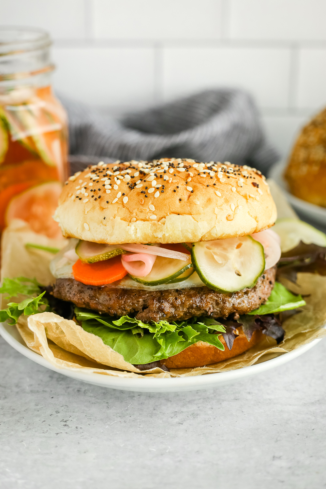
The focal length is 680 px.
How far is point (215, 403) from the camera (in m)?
0.306
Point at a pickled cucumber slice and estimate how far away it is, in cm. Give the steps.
Pixel: (229, 262)
Endpoints: (193, 262), (264, 262)
Span in pixels = 264 - 193 = 71 px
True span ≈ 3.4 cm
Distance = focal length * true span / span in pixels = 680 * 3.4 / 71 = 32.6 cm
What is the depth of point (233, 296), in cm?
32.3
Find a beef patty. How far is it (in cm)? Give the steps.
Pixel: (164, 300)
Endpoints: (51, 292), (264, 300)
Span in pixels = sqrt((264 - 51)^2 + (300 - 292)^2) = 213 px
True span ≈ 10.0 cm
Distance = focal length * true span / span in pixels = 680 * 10.0 / 213 = 31.9 cm
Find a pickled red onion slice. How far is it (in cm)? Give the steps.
Pixel: (154, 251)
Endpoints: (115, 245), (188, 257)
Span in pixels = sqrt((188 - 115)^2 + (257 - 245)^2) = 74 px
True span ≈ 3.5 cm
Distance = focal length * true span / span in pixels = 680 * 3.5 / 74 = 32.2 cm
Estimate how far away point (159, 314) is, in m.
0.316
